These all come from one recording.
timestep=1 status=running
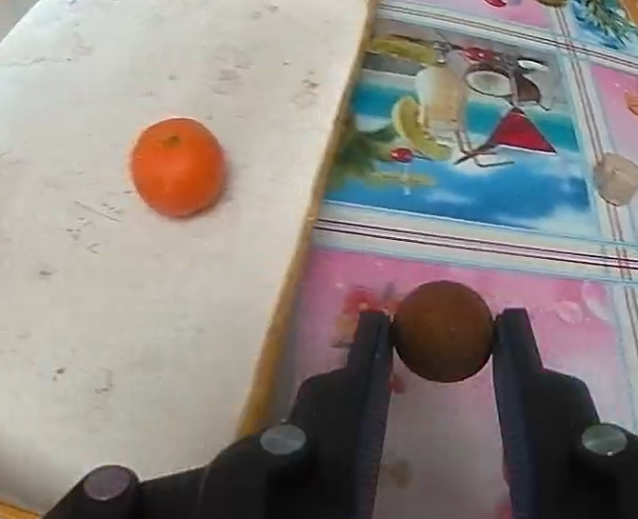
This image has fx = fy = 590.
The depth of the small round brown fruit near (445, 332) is 11.3 cm.
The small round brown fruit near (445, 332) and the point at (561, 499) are 4.9 cm apart.
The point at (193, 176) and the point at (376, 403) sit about 12.7 cm from each other.
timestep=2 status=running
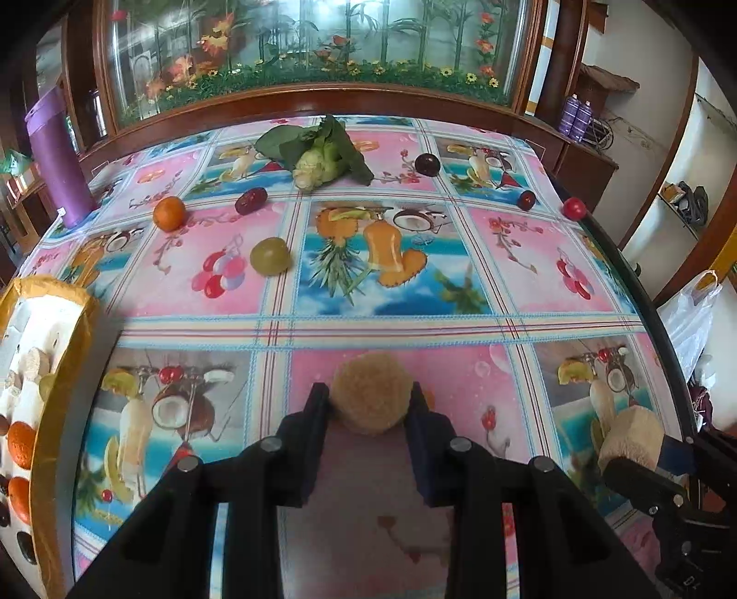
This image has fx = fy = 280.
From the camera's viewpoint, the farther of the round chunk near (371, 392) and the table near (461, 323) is the table.
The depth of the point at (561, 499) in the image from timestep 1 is 6.8 cm.
